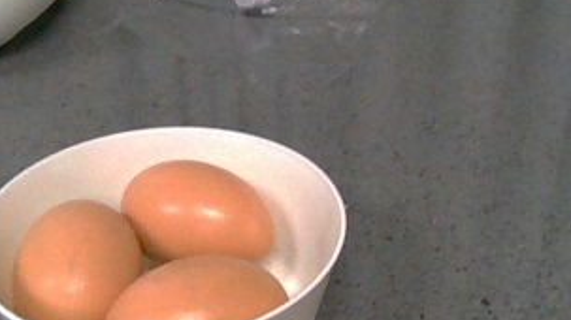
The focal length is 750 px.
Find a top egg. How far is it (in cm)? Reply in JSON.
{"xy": [191, 208], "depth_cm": 25.7}
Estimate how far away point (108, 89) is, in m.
0.43
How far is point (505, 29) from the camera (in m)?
0.51
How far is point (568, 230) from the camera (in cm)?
31.2
